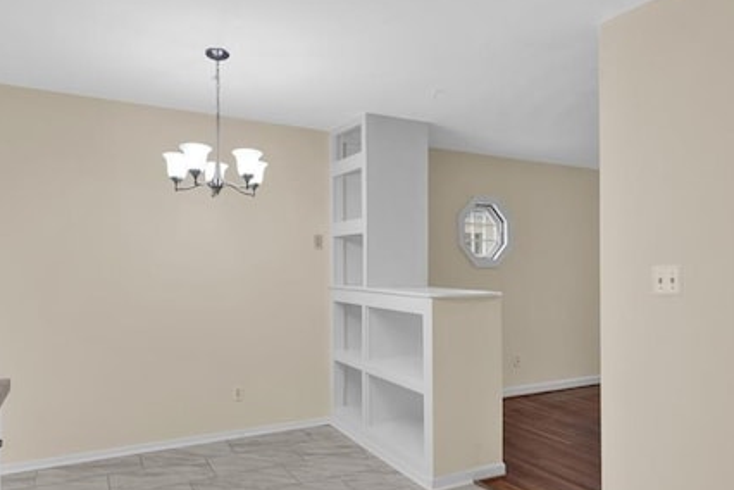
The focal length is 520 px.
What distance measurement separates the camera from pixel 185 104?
3781mm

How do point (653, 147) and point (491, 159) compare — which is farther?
point (491, 159)

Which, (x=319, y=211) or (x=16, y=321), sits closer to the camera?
(x=16, y=321)

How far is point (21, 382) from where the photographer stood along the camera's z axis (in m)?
3.31

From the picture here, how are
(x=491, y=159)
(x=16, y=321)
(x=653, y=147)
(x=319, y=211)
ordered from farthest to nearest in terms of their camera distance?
1. (x=491, y=159)
2. (x=319, y=211)
3. (x=16, y=321)
4. (x=653, y=147)

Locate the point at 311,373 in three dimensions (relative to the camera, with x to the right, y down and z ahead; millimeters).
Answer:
(-491, 1117, 4413)

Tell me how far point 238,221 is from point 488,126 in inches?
89.3

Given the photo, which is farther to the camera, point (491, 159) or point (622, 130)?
point (491, 159)

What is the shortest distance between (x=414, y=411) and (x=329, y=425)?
29.6 inches

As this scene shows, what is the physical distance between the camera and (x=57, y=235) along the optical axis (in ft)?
11.4

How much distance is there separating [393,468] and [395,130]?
258cm

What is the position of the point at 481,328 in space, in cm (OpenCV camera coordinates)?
(76, 57, 351)

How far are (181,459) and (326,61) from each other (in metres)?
2.87

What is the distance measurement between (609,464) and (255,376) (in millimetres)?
2628

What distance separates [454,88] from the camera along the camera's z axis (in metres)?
3.63

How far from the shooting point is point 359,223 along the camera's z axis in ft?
13.9

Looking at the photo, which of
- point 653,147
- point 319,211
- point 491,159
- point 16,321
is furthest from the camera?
point 491,159

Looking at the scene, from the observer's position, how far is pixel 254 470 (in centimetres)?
341

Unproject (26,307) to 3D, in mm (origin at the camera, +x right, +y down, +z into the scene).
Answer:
(-2325, 430, 3353)

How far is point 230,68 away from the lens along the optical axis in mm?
3136

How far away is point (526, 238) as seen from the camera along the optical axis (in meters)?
5.92

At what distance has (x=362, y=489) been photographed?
317 centimetres

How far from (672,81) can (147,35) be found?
2495mm
